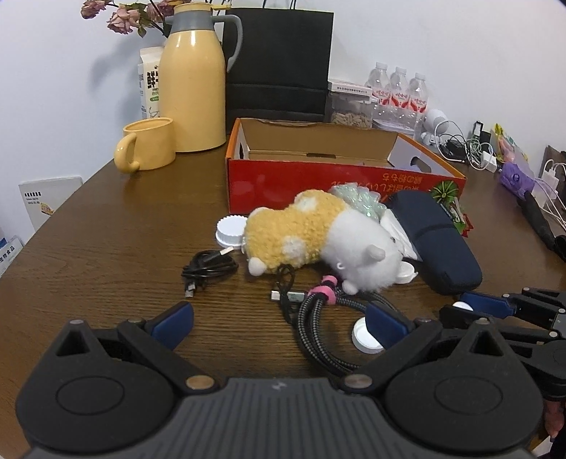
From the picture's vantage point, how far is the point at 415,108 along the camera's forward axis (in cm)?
64.9

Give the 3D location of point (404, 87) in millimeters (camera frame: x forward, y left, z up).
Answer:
(642, -349, 411)

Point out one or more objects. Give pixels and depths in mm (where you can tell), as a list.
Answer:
- white ribbed lid (229, 231): 265 mm
- yellow jug (193, 78): 421 mm
- coiled braided cable (318, 320)
- black USB cable (210, 267)

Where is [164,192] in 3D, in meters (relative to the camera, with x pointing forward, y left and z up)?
(0.363, 0.172, 0.055)

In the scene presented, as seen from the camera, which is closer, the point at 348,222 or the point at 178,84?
the point at 348,222

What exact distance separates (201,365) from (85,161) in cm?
91.8

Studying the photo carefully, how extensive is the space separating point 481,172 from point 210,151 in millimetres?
738

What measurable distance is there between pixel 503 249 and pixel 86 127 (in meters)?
1.11

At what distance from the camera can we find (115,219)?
0.982 ft

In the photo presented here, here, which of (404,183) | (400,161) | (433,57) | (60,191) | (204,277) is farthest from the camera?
(60,191)

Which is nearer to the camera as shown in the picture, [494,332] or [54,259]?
[494,332]

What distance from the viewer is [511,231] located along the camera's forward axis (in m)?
0.35

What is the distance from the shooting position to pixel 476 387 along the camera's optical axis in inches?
1.79

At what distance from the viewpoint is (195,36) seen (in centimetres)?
38.8

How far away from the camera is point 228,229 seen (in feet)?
0.87

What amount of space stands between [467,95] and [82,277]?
1041mm

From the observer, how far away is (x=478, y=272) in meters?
0.23

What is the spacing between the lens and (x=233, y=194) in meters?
0.30
